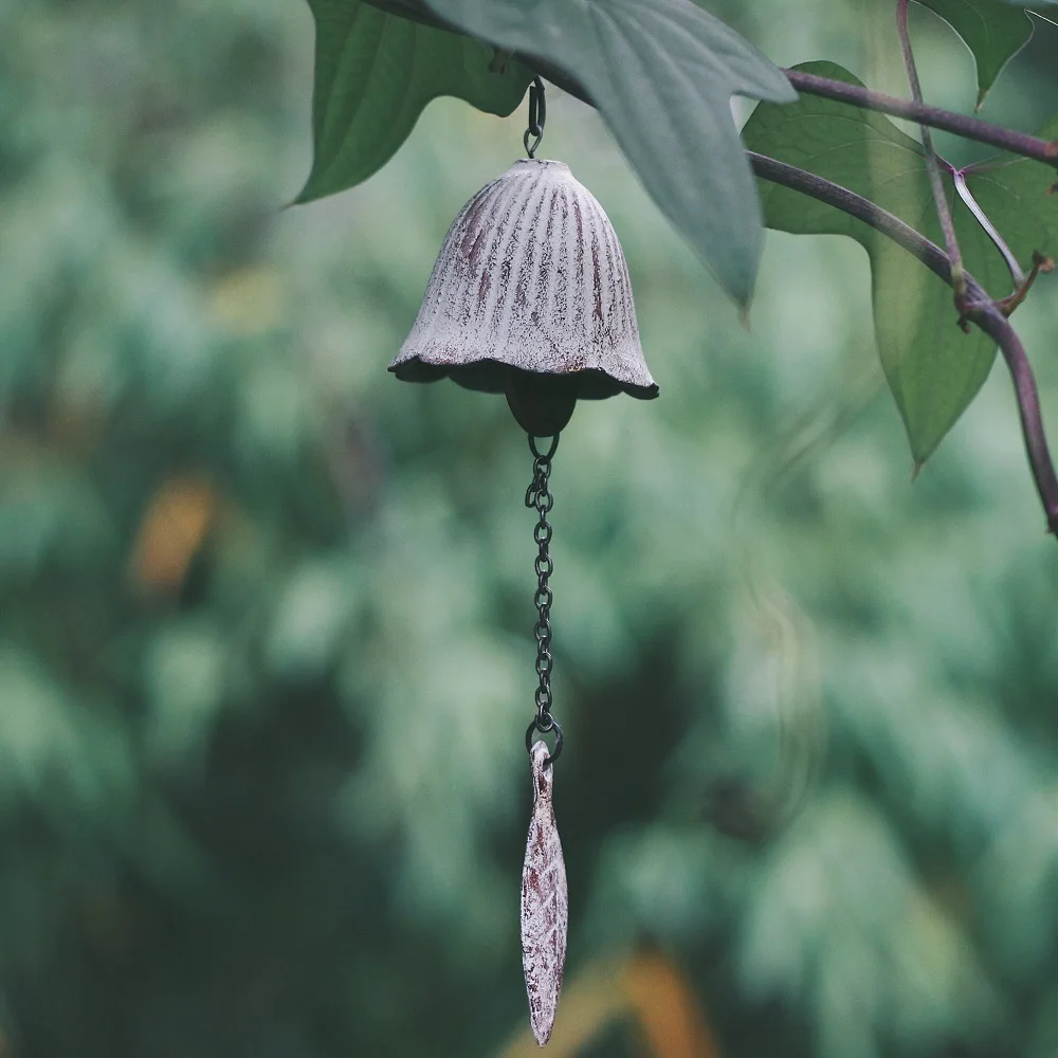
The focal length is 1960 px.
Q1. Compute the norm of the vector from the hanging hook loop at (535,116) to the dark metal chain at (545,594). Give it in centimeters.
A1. I get 11.7 centimeters.

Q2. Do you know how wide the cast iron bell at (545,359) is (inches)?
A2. Around 2.4 inches across.

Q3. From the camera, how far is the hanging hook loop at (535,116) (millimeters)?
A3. Roughly 472 millimeters.

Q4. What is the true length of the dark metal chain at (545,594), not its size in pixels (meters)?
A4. 0.077 meters, roughly.

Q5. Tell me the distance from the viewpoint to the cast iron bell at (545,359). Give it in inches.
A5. I'd estimate 17.8 inches.

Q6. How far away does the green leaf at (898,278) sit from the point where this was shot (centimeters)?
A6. Estimated at 46.9 centimeters.

